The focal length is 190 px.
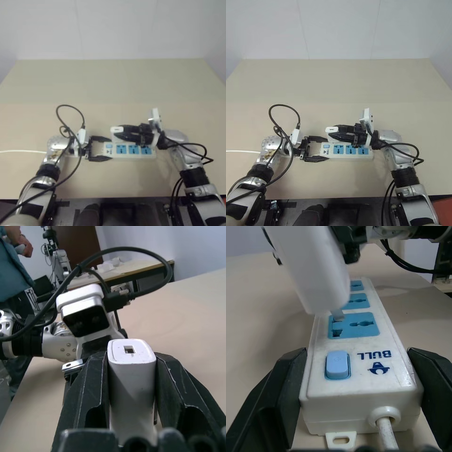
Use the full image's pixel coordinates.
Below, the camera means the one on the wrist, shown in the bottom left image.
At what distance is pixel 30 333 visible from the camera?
278 millimetres

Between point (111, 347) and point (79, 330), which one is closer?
point (111, 347)

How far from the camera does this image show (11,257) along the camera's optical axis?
3.116ft

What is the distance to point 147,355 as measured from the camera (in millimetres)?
87

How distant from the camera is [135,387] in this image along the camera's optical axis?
0.083 metres

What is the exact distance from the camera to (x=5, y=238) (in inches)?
35.93

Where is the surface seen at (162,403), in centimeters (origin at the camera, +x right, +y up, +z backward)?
(2.0, -2.6, -7.5)

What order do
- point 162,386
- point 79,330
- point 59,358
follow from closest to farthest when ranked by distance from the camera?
point 162,386, point 79,330, point 59,358

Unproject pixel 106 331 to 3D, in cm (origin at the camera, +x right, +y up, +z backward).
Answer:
(-0.6, 0.8, -20.0)

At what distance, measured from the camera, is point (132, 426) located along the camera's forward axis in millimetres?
91

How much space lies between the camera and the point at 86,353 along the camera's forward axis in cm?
20.5

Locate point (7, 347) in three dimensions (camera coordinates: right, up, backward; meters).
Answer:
(-0.153, -0.013, -0.271)

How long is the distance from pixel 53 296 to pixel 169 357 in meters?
0.141

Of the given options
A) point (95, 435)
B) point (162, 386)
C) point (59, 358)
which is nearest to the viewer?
point (95, 435)

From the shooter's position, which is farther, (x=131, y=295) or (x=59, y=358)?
(x=59, y=358)

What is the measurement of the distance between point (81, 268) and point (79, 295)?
5.3 centimetres

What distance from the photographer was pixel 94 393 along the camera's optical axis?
63mm

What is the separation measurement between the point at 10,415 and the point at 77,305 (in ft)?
0.656

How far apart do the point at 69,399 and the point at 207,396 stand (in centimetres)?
4.7

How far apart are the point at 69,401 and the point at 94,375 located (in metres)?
0.013

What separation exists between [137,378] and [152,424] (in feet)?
0.096

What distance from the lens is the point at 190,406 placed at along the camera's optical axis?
0.197ft

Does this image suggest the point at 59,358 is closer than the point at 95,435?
No
